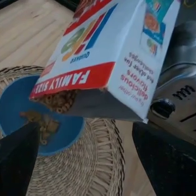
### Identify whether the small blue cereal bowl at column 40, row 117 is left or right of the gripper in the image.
left

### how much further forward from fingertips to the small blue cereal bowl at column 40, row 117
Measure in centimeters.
21.6 cm

